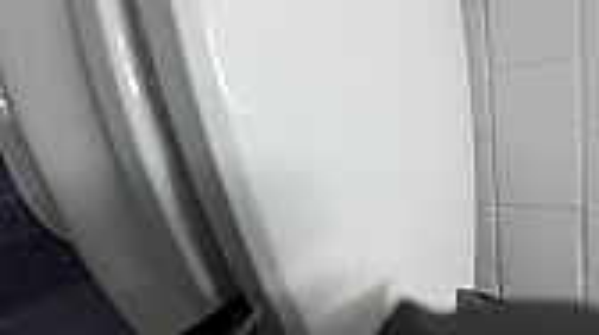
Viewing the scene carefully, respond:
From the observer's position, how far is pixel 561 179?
1.186 feet
